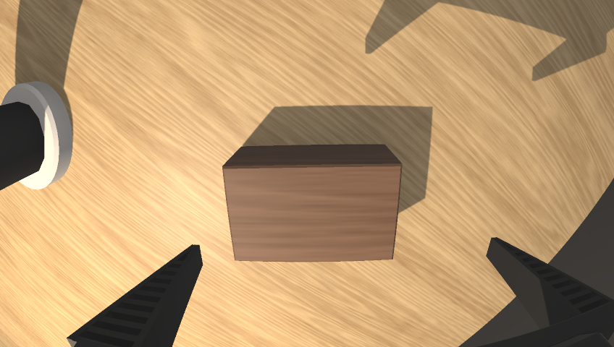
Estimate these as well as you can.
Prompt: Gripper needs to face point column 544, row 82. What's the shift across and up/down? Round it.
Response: Right by 0.16 meters, up by 0.06 meters

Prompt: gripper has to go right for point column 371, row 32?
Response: Yes

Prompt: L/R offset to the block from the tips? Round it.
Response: Left by 0.01 meters

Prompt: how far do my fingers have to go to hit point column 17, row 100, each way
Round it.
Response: Left by 0.24 meters, up by 0.06 meters, forward by 0.10 meters

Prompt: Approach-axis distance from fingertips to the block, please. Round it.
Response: 0.06 meters

